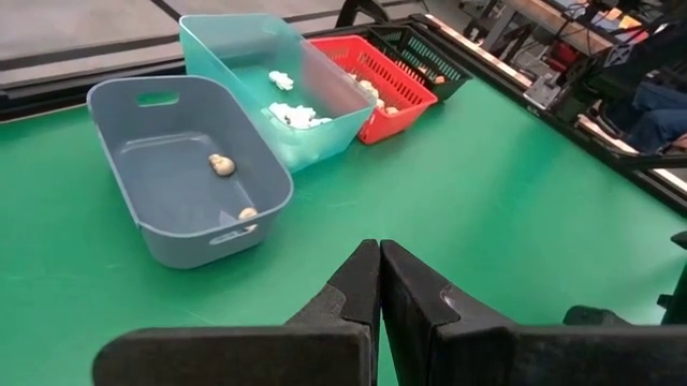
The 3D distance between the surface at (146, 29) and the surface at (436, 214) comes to 197.3cm.
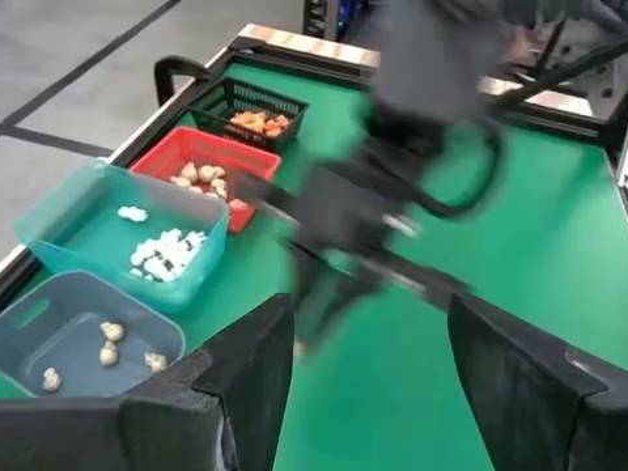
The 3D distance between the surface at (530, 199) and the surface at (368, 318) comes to 35.7cm.
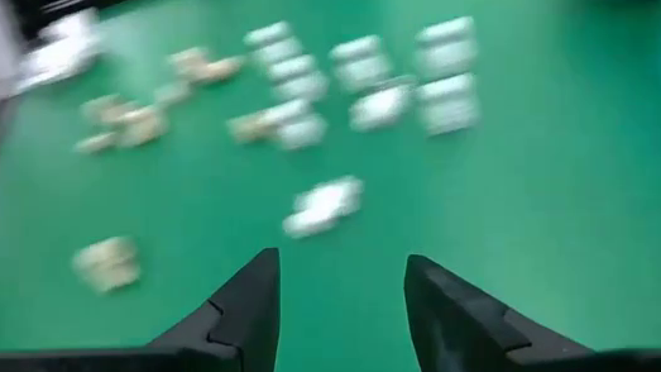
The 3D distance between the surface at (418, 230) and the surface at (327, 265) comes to 5.2cm.
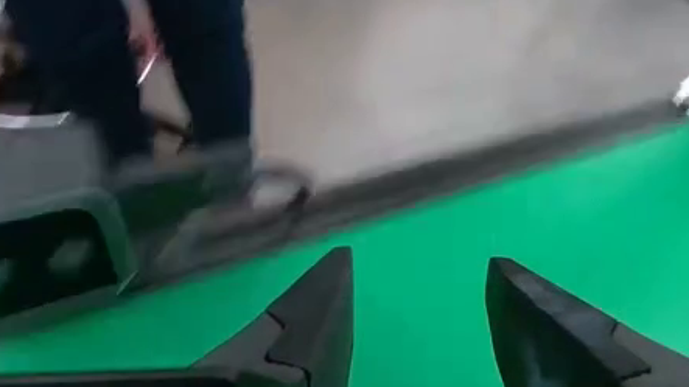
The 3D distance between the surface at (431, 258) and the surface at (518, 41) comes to 141.7cm.
